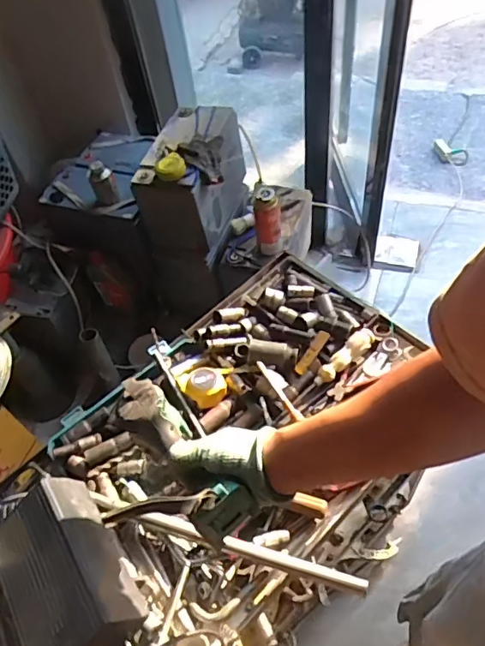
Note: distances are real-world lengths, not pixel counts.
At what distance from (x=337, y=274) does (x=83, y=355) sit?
3.054 ft

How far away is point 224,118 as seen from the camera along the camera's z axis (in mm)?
1272

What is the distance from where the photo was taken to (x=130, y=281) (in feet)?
4.855

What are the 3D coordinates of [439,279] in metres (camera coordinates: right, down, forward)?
(0.694, -0.153, 1.807)

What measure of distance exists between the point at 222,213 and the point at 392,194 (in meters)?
1.010

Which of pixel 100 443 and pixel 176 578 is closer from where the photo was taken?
pixel 176 578

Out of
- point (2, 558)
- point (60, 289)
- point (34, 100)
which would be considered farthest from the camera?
point (34, 100)

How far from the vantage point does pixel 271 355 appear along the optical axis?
0.827 m

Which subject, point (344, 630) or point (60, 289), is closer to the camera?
point (344, 630)

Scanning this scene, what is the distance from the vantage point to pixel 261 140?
227.2 centimetres

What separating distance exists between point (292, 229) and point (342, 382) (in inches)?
26.94

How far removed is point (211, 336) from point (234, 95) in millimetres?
2035

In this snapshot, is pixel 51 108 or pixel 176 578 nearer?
pixel 176 578

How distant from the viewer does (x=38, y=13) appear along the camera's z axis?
1.442 m

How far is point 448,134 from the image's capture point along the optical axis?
2.325 metres

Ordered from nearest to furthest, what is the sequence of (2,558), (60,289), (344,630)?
(2,558) < (344,630) < (60,289)

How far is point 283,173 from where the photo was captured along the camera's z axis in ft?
7.486

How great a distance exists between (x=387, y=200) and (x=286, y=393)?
4.829 ft

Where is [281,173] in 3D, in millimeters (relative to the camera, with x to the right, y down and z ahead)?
(173, -663, 2270)

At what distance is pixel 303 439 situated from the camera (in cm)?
45.9

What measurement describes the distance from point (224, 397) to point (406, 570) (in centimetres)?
79.5

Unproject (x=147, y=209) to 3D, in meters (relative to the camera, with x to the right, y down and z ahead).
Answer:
(-0.232, -0.278, 1.253)

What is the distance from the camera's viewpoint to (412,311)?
168.3 centimetres
